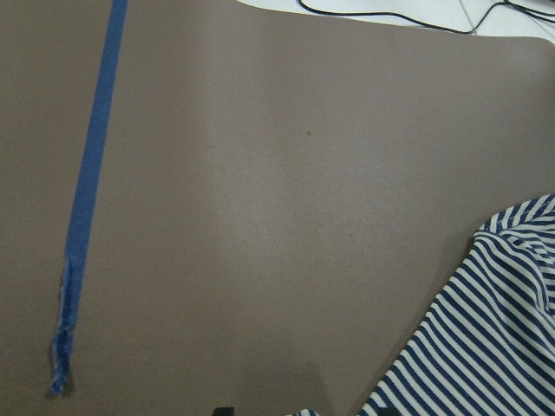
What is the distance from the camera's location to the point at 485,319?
206 mm

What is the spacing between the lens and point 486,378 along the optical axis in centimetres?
19.3

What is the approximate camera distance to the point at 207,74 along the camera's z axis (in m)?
0.258

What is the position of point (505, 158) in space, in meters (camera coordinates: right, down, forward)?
(0.153, -0.035, 0.272)

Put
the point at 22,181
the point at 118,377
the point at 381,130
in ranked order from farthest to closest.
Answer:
the point at 381,130
the point at 22,181
the point at 118,377

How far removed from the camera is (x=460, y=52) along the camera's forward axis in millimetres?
321

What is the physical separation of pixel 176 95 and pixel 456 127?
0.188 meters

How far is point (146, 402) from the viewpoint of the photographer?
16.3 centimetres

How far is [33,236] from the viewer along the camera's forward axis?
187 millimetres

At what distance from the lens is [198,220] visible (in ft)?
0.679

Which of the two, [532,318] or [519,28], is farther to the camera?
[519,28]

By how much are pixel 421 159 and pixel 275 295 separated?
0.134m

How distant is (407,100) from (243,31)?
125 mm

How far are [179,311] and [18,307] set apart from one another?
0.220 ft

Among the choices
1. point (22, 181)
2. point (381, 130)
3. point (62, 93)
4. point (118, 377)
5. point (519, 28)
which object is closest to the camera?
point (118, 377)

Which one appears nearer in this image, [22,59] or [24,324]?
[24,324]

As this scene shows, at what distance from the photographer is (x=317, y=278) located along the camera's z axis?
0.669ft

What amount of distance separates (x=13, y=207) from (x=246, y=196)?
113mm

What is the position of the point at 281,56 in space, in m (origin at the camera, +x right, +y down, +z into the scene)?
(0.002, -0.106, 0.279)

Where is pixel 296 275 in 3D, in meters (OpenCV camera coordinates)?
(0.009, 0.033, 0.203)

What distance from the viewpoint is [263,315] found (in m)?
0.190

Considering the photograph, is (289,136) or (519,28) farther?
(519,28)

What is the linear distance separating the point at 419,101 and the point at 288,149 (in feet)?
0.361
